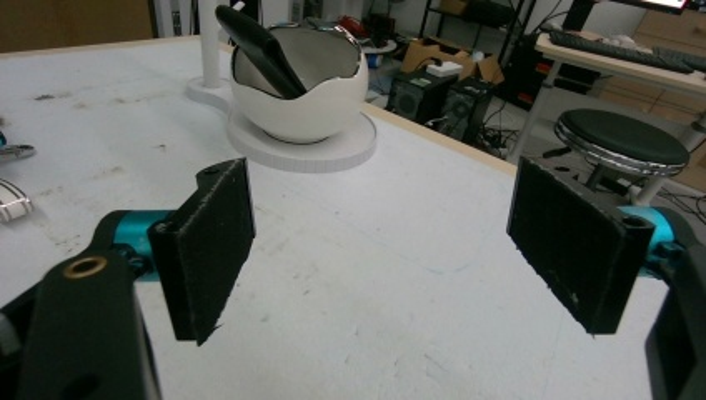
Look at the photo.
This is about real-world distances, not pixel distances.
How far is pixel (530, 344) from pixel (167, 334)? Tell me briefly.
22.0 centimetres or so.
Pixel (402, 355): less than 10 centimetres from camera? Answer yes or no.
No.
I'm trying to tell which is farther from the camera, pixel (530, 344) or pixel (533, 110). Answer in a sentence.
The more distant is pixel (533, 110).
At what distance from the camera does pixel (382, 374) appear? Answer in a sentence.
That's 20.1 centimetres.
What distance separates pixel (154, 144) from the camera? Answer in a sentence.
Its depth is about 35.2 centimetres.
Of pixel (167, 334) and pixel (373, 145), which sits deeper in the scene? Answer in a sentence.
Pixel (373, 145), it's more distant.
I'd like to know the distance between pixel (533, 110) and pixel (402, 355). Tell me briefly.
Around 171.3 centimetres, point to point.
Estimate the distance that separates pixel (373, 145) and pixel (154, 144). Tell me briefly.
Estimated: 22.1 centimetres.
